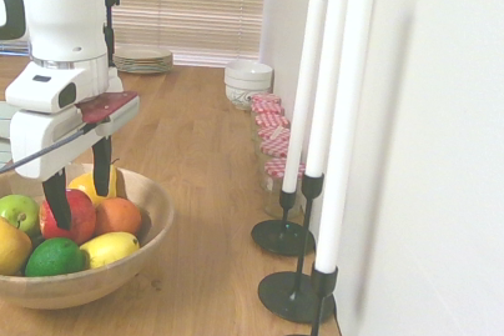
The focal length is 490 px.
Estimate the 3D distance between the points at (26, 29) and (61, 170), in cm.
16.9
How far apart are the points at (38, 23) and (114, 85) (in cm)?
14.7
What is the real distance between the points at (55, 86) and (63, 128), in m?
0.063
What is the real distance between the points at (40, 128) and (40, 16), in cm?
12.1
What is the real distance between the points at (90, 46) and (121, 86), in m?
0.127
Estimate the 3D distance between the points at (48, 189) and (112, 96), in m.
0.150
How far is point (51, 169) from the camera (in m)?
0.573
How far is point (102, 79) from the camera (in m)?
0.579
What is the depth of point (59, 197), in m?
0.598
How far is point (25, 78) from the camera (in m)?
0.546
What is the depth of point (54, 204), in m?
0.609
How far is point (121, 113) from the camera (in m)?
0.686
